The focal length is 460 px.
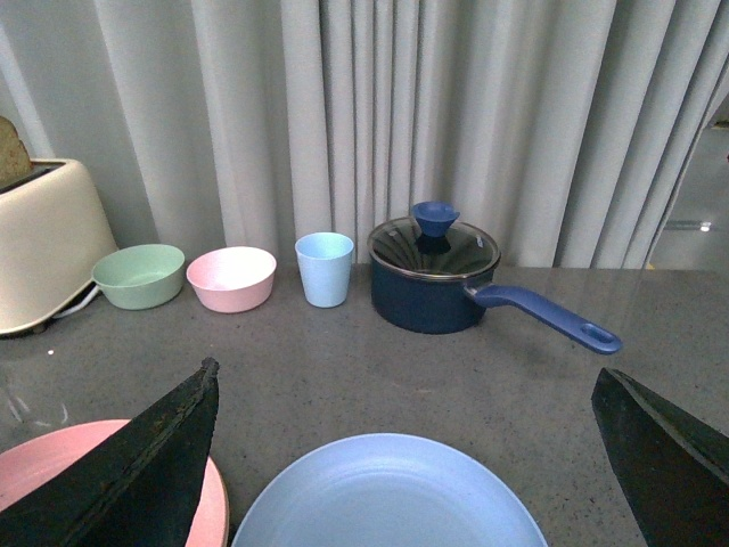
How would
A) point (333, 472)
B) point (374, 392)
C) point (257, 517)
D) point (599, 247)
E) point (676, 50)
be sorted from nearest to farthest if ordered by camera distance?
1. point (257, 517)
2. point (333, 472)
3. point (374, 392)
4. point (676, 50)
5. point (599, 247)

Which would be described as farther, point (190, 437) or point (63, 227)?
point (63, 227)

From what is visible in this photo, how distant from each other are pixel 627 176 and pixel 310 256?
45.9cm

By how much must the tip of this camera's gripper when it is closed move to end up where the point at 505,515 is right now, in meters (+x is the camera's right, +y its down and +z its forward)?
(0.099, 0.157, 0.242)

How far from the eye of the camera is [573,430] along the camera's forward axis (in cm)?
43.6

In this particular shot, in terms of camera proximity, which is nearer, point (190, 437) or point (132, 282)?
point (190, 437)

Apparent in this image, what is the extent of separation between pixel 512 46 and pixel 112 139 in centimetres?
56.6

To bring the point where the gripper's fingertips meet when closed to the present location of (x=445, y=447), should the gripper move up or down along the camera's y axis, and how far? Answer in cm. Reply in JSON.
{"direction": "down", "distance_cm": 12.0}

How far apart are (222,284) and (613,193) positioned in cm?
58.3

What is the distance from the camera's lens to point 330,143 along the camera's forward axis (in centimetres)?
62.4

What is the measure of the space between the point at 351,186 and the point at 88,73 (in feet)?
1.27

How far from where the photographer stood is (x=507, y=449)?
417mm

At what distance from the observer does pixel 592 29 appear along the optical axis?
530mm

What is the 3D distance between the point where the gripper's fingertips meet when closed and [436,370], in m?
0.42

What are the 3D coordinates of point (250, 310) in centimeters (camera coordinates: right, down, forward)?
(-15.3, 4.2, 60.6)

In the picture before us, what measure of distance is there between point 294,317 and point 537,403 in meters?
0.31

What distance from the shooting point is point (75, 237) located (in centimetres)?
61.4

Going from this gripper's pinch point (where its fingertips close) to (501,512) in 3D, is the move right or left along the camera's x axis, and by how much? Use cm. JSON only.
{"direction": "right", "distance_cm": 9.7}

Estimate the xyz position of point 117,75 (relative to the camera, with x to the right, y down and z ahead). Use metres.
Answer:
(-0.313, -0.258, 0.569)

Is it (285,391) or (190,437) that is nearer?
(190,437)

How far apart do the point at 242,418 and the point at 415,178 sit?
397 mm

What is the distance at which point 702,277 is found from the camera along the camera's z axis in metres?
0.69

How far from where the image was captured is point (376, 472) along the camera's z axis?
1.254 feet

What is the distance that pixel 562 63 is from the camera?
0.57m

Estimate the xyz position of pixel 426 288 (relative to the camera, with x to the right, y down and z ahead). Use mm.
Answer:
(72, 11, 530)

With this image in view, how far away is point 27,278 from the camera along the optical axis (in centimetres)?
54.0

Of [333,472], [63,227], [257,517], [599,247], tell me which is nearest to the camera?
[257,517]
